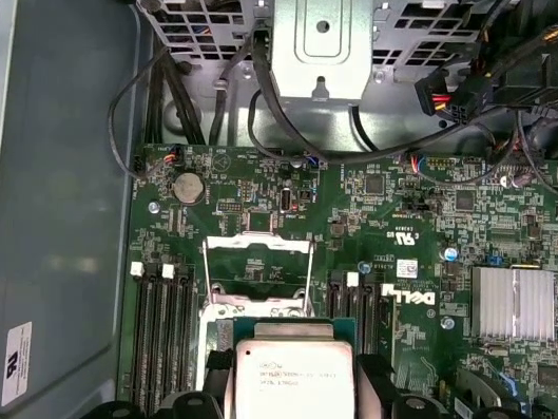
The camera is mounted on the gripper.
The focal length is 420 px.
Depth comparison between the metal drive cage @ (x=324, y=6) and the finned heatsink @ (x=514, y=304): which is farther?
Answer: finned heatsink
